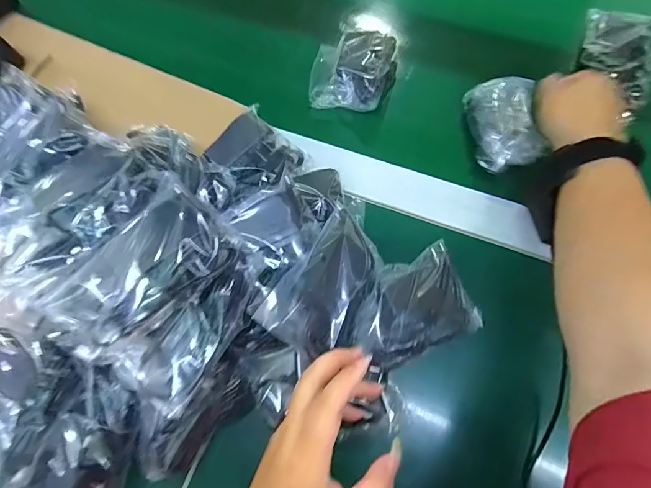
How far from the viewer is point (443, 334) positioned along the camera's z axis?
1.037 ft

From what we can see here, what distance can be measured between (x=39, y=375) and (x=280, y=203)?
9.50 inches

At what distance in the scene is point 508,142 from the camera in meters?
0.392

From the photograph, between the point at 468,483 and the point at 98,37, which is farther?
the point at 98,37

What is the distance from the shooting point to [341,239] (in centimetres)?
32.3

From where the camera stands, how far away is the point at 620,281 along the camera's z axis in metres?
0.244

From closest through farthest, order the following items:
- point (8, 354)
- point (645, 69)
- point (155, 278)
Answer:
point (155, 278) < point (8, 354) < point (645, 69)

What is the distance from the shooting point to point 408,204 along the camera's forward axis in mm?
397

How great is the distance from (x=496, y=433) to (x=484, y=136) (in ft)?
0.993

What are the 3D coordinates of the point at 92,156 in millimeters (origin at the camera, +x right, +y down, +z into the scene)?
(-182, -68, 301)

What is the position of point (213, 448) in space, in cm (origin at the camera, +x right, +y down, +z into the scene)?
(-9.7, 17.7, 33.5)

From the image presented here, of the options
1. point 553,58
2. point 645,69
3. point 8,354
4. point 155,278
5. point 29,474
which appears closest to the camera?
point 155,278

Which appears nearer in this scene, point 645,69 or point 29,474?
point 29,474

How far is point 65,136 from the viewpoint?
1.001ft

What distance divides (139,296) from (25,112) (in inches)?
9.09

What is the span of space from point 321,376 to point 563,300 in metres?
0.183

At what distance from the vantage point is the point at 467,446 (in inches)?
15.36

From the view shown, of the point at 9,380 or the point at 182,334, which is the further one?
the point at 9,380

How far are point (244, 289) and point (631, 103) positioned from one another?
0.482m

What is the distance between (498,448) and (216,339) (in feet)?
0.947

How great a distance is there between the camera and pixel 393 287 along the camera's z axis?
32.5 centimetres

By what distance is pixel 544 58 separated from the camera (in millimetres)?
536

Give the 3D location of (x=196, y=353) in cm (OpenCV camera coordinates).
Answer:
(-9.3, 7.8, 27.8)
